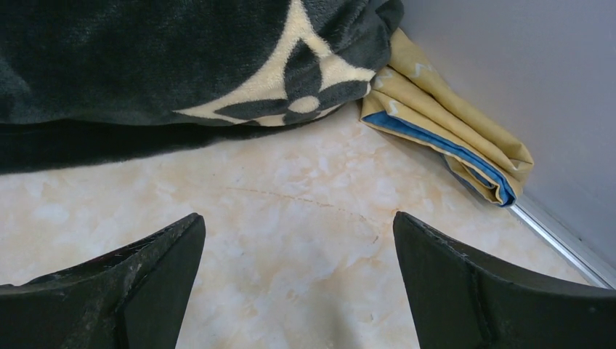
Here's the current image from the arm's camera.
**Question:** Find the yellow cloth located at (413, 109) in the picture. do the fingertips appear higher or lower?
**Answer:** lower

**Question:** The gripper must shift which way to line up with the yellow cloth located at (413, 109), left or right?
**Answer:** right

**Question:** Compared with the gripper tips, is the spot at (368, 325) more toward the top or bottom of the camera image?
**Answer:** bottom

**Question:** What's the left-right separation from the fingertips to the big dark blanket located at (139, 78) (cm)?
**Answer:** left: 10.1 cm

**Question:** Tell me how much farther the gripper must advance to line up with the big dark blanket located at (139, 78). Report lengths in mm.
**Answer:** 93 mm

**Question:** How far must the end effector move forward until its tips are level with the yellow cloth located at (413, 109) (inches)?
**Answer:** 5.5 in

